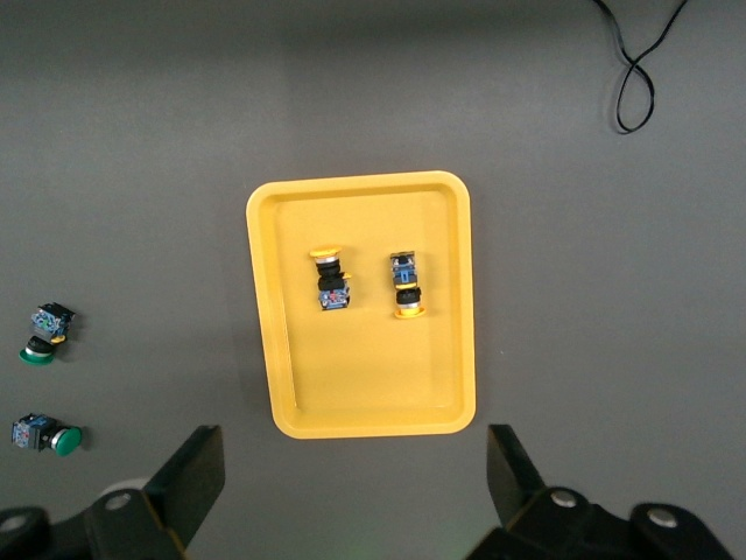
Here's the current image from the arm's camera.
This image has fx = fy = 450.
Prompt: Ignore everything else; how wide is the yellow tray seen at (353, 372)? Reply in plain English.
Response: The yellow tray seen at (353, 372) measures 26.3 centimeters across.

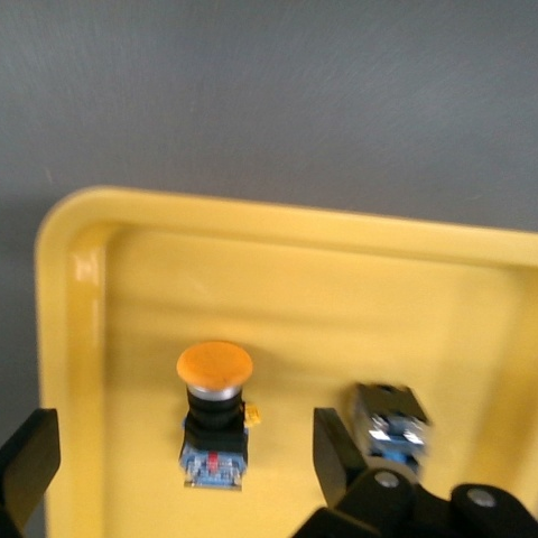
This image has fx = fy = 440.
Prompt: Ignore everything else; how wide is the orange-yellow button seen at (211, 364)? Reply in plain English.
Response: The orange-yellow button seen at (211, 364) measures 3.8 centimeters across.

